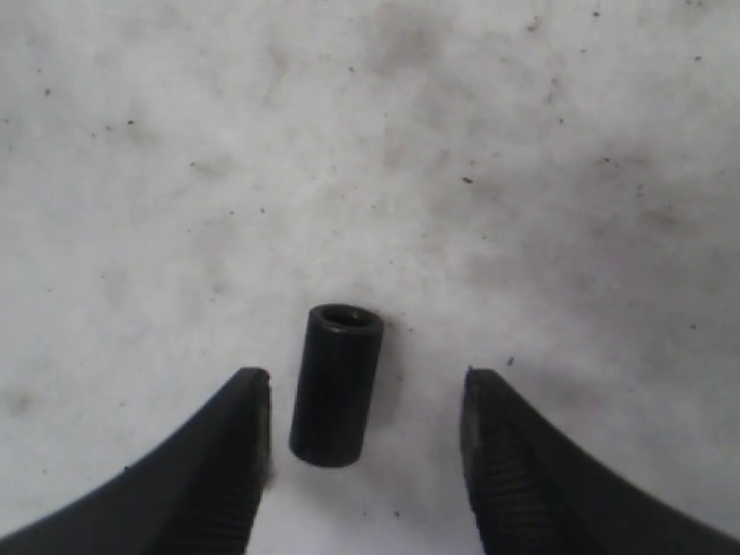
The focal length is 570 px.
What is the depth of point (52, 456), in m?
0.160
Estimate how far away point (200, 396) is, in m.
0.150
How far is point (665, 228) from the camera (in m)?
0.126
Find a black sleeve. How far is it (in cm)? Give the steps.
Pixel: (337, 387)
Endpoints: (322, 467), (349, 306)
Span in the image = sqrt((349 - 322)^2 + (467 - 306)^2) = 163 px
Actual span ≈ 3.8 cm
Distance from the camera = focal length * actual span / span in the image = 570 * 3.8 / 163 = 13.3 cm
